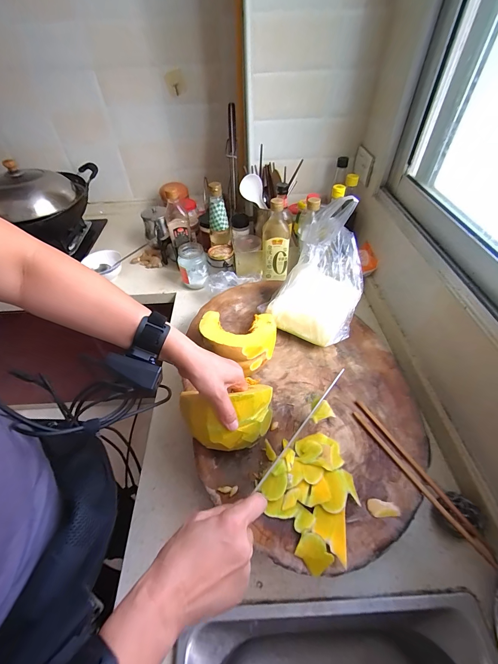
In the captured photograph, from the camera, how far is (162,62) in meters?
0.93

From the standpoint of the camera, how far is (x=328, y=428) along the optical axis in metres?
0.47

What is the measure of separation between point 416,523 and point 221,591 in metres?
0.36

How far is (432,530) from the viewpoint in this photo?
17.80 inches

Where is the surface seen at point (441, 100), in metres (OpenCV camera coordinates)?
(0.382, -0.460, 0.580)

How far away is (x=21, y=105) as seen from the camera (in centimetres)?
99.6

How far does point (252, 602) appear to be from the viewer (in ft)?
1.32

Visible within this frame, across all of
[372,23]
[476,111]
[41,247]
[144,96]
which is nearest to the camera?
[41,247]

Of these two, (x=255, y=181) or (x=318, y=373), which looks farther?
(x=255, y=181)

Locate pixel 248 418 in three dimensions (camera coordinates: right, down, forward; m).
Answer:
(-0.001, 0.121, 0.406)

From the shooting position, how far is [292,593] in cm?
40.8

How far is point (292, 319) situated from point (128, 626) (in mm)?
491

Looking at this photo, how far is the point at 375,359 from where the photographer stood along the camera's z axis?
1.849 feet

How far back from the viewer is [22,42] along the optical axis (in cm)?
92.0

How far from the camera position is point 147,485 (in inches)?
20.03

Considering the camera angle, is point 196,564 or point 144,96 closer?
point 196,564

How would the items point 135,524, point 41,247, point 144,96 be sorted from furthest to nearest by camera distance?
point 144,96 > point 135,524 > point 41,247

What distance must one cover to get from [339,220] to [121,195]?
997 millimetres

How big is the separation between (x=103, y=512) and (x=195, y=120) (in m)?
1.18

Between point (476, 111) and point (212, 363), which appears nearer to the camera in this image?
point (212, 363)

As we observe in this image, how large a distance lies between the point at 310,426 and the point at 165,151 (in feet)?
3.61

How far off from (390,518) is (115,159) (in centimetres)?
135.0

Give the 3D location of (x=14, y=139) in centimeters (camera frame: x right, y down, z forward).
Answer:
(-82.3, -67.6, 102.4)
